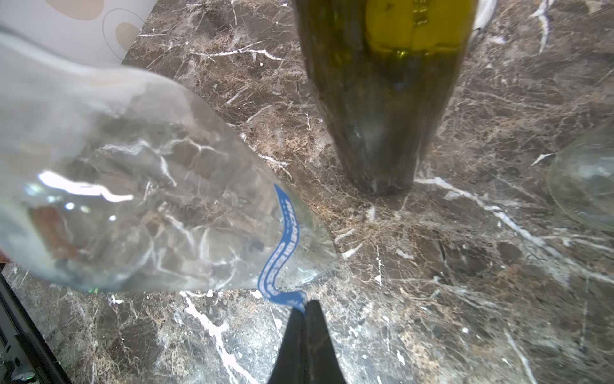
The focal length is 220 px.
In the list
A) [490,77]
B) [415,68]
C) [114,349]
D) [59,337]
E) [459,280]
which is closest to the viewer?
[415,68]

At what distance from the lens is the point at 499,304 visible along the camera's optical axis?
0.568ft

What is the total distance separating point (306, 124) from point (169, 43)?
0.359 m

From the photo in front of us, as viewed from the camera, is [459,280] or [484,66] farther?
[484,66]

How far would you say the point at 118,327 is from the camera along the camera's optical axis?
28.4 cm

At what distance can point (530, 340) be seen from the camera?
16.3 cm

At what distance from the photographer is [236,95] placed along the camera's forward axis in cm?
32.5

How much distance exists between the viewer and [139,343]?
0.878ft

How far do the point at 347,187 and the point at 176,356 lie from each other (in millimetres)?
268

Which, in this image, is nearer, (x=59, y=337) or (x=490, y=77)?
(x=490, y=77)

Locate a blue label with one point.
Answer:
(282, 246)

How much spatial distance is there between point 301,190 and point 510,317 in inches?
8.20

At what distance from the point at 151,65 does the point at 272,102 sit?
304 millimetres

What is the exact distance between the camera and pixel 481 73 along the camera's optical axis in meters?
0.224

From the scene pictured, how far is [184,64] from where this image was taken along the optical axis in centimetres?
38.6

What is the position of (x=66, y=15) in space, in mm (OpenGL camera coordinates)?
(-464, 316, -416)

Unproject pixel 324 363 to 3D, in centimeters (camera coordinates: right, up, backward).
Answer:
(0.5, -4.6, -6.2)

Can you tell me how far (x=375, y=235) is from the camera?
215 mm
